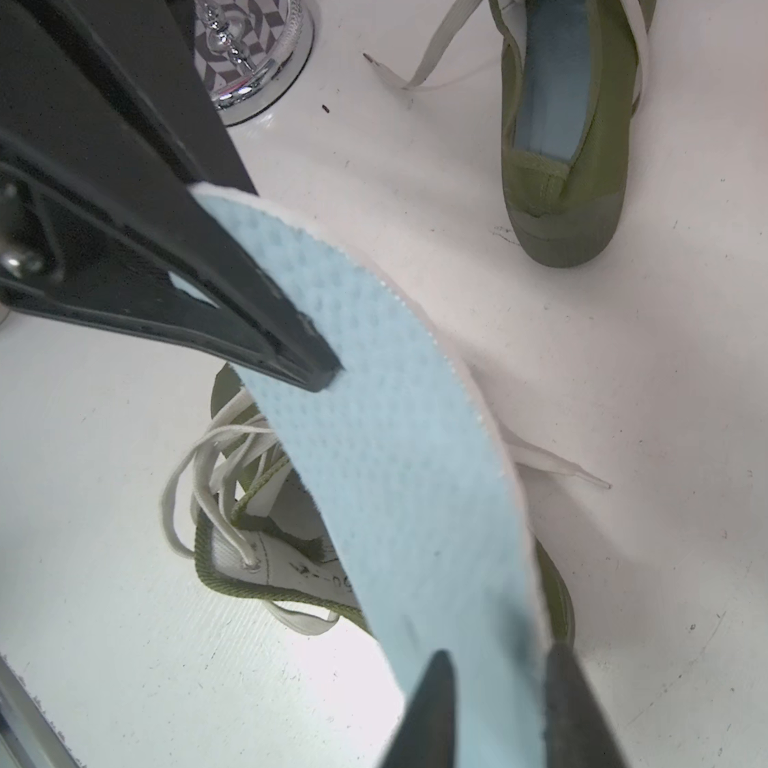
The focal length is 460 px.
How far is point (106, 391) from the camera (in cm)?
35.7
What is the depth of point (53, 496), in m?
0.34
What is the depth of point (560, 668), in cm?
7.8
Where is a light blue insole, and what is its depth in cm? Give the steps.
Pixel: (557, 59)
Edge pixels: (525, 67), (590, 73)
Size in pixels = sqrt((590 - 525)^2 + (73 - 67)^2) = 65 px
Physical size ≈ 3.7 cm
Depth = focal length * physical size / size in pixels = 460 * 3.7 / 65 = 26.2 cm
